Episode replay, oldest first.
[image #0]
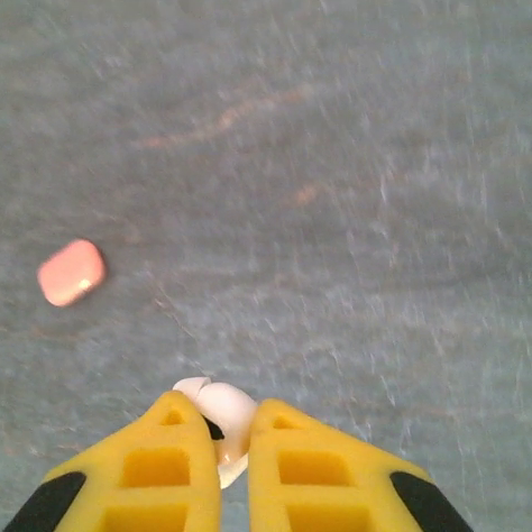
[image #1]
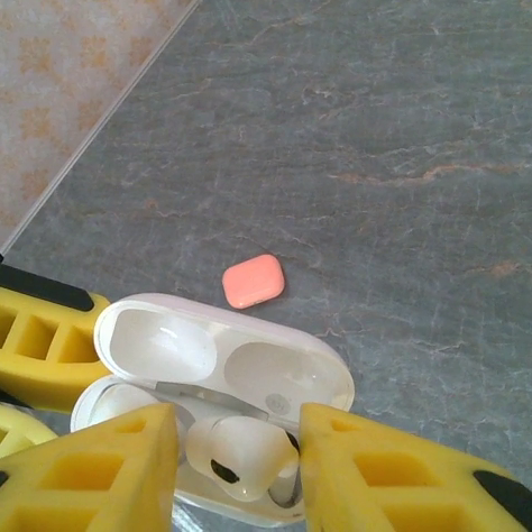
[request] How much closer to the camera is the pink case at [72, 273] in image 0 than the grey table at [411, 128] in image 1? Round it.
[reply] 7 centimetres.
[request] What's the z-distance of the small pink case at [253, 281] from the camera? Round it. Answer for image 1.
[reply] About 42 centimetres.
